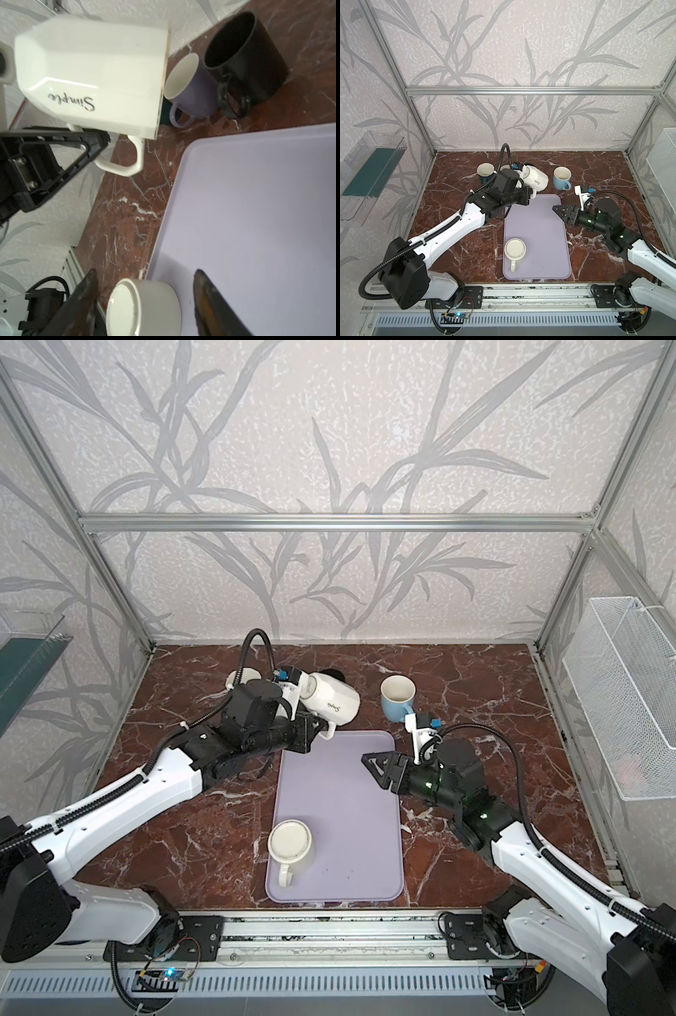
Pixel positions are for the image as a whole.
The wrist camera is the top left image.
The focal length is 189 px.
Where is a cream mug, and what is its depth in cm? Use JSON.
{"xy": [142, 308], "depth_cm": 24.3}
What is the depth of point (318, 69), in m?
0.25
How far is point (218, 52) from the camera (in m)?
0.30
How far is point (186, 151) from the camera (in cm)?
38.0
